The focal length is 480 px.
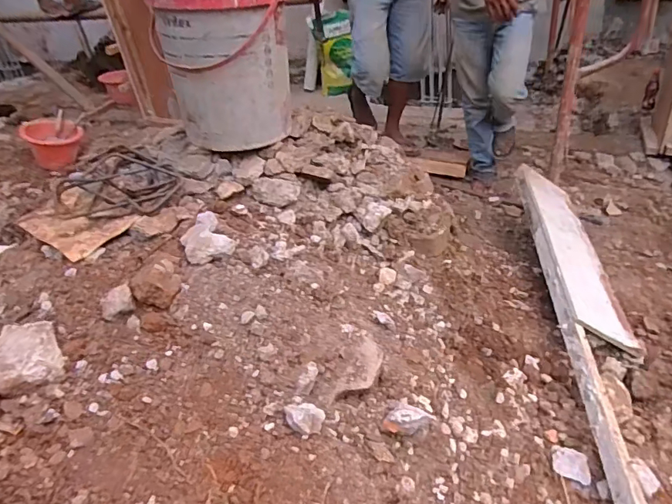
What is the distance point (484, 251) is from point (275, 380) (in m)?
0.986

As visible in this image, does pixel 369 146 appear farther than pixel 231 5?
Yes

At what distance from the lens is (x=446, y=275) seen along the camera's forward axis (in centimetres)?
119.4

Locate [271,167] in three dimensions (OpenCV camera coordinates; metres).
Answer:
(-0.157, -0.210, 1.206)

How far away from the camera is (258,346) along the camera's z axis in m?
0.794

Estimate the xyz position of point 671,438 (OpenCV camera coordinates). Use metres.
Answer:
(0.670, 0.371, 0.932)

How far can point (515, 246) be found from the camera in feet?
5.397

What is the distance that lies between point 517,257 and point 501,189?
691mm

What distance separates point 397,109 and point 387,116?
6.2cm

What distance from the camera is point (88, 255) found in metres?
0.956

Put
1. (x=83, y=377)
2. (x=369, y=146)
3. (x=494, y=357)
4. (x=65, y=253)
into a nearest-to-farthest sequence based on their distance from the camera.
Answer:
(x=83, y=377), (x=65, y=253), (x=494, y=357), (x=369, y=146)

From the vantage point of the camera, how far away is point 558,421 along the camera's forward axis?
0.996 meters

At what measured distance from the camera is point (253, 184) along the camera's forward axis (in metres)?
1.152

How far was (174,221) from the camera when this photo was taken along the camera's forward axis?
1014mm

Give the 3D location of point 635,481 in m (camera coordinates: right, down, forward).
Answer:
(0.527, 0.403, 0.827)

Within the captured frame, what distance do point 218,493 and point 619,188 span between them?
2.082m

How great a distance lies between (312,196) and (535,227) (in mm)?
692

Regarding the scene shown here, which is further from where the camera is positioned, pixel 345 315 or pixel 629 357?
pixel 629 357

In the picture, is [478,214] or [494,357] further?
[478,214]

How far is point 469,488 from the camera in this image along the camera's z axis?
857 millimetres

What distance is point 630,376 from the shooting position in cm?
106.5

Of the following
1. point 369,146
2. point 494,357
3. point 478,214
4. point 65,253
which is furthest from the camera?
point 478,214

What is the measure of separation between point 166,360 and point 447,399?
541 millimetres
